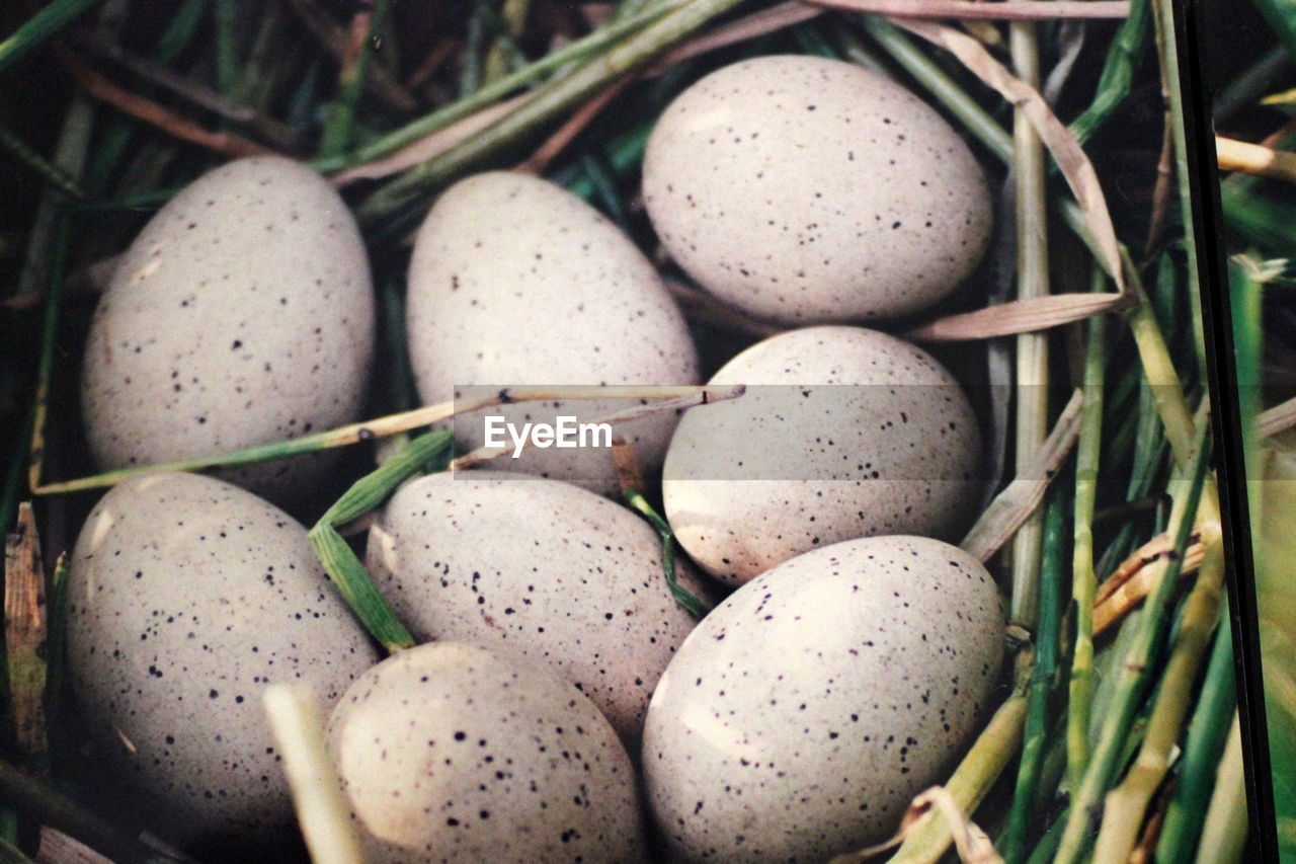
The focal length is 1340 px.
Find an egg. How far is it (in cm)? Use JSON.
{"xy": [201, 647], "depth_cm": 17.7}
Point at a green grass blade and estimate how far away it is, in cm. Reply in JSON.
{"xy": [1200, 752], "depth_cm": 16.9}
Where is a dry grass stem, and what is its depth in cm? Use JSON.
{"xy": [360, 430], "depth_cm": 19.9}
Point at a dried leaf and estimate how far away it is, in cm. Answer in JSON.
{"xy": [1045, 130], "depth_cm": 20.1}
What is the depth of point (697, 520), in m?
0.191
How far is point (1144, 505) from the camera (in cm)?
19.1
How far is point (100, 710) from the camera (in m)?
0.180
